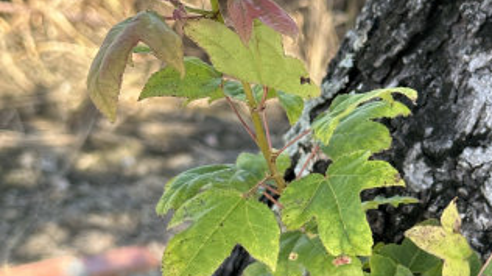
Measured along its longest side, the green leaf seen at 253,56 is about 6.0 cm.
From the lens, the green leaf seen at 253,56 is about 52.3 cm away.
